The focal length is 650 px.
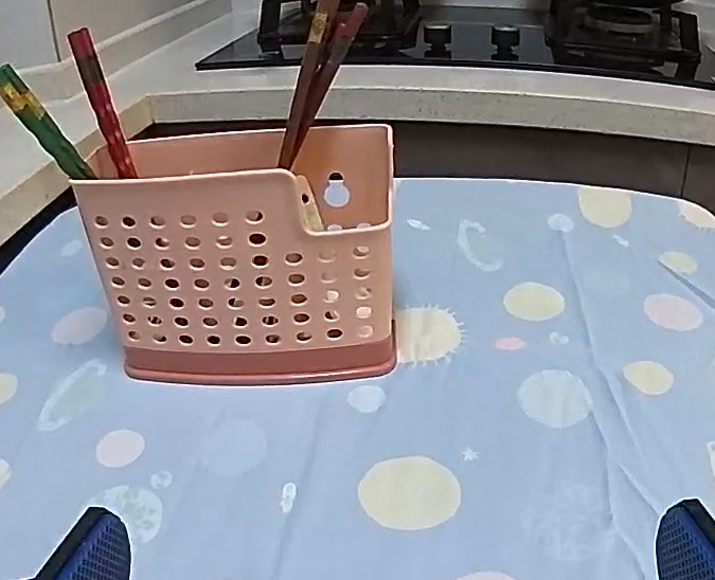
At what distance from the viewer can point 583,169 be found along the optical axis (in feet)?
2.412

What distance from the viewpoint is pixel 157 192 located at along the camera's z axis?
342 millimetres

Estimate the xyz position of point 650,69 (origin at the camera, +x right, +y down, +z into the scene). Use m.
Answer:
(0.382, -0.298, 0.775)

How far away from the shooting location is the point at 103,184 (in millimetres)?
343

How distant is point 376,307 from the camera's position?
15.50 inches

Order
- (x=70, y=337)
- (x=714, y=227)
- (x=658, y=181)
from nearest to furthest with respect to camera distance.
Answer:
(x=70, y=337), (x=714, y=227), (x=658, y=181)

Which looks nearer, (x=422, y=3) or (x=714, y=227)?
(x=714, y=227)

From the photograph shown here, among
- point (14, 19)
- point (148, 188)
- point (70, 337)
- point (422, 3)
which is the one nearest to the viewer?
point (148, 188)

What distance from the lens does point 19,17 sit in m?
0.776

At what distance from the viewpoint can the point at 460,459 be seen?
35.1 centimetres

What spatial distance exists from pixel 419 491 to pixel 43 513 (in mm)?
214

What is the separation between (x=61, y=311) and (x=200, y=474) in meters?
0.221

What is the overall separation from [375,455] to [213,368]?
0.406ft

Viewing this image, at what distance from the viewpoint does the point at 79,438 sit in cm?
37.8

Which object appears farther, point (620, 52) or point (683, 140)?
point (620, 52)

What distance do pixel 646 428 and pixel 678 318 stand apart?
0.126 meters

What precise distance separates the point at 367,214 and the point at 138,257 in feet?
0.469

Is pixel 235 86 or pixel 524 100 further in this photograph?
pixel 235 86

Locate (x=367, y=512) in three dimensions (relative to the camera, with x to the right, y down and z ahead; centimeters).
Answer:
(0.4, 11.5, 32.5)

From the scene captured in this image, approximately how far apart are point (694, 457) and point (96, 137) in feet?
2.218

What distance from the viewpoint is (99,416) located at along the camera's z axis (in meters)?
0.394

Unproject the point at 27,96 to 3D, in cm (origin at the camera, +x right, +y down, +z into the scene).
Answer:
(-18.2, -10.8, 31.8)

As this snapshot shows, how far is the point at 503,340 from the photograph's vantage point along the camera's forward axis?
0.434 m
